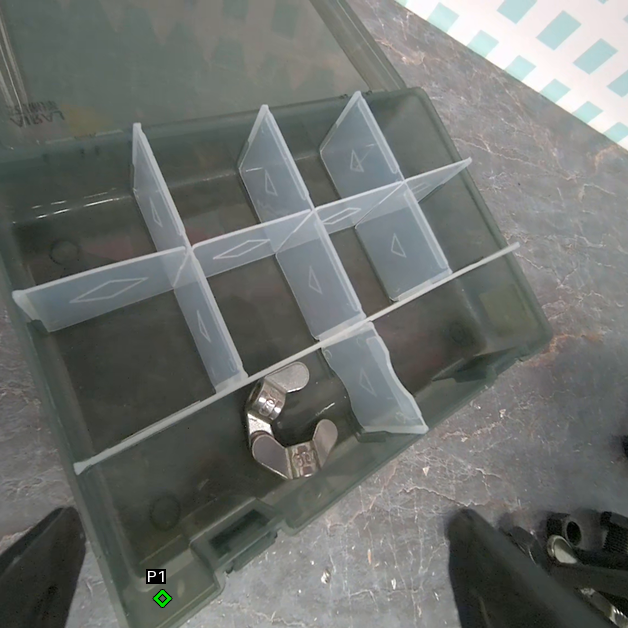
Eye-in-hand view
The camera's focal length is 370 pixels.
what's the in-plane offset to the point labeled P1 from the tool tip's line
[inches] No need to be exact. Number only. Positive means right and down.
-2, 3
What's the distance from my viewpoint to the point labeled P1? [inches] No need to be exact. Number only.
6
